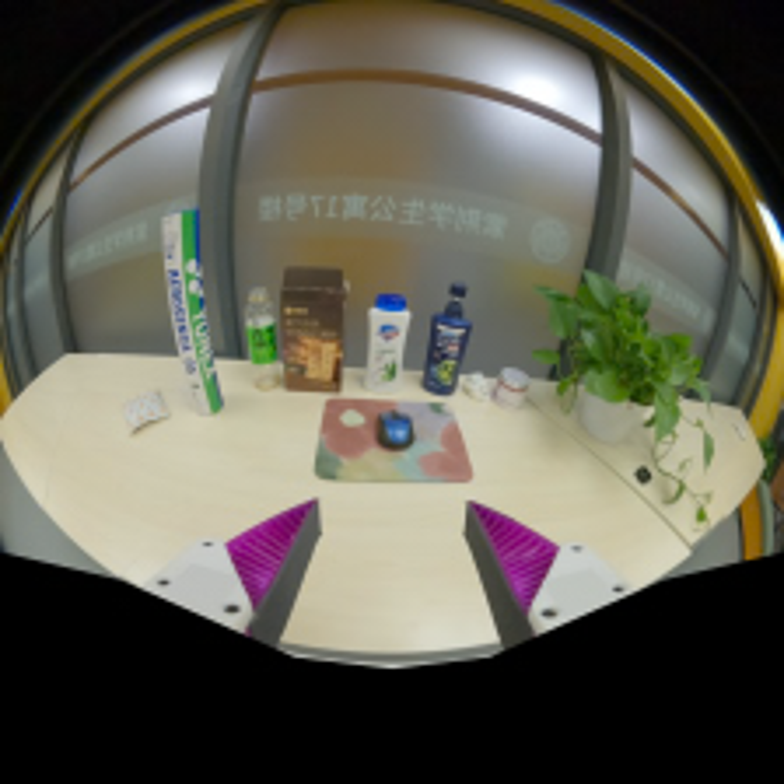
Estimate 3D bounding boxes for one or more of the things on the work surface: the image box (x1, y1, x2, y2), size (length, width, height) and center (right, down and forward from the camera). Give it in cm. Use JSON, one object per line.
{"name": "small black object", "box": [378, 410, 413, 448], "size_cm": [5.7, 5.6, 4.2], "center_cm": [0.4, 7.0, 52.2]}

